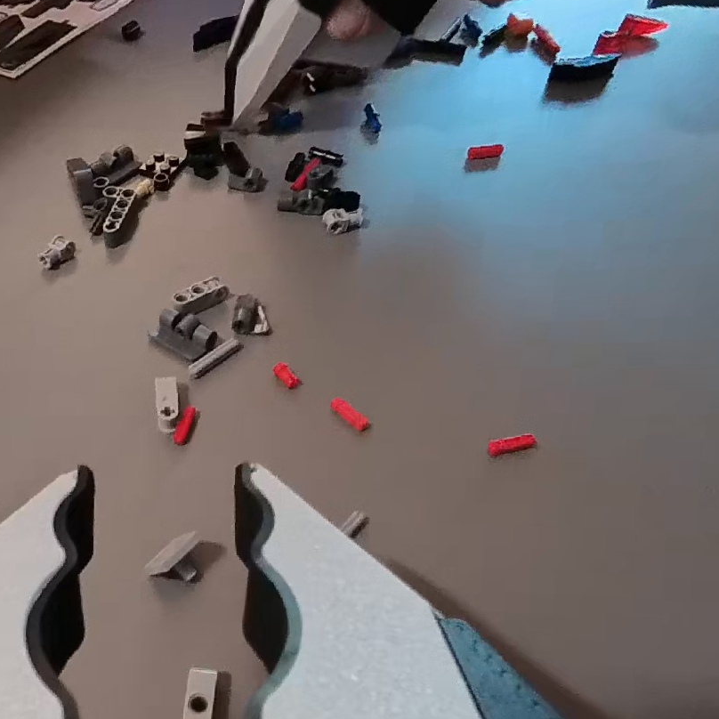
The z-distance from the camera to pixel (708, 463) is 275 millimeters.
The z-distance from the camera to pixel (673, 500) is 261 millimeters.
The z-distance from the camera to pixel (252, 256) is 325 millimeters.
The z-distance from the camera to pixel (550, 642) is 216 millimeters.
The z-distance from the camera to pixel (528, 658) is 212 millimeters.
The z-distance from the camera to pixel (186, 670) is 189 millimeters.
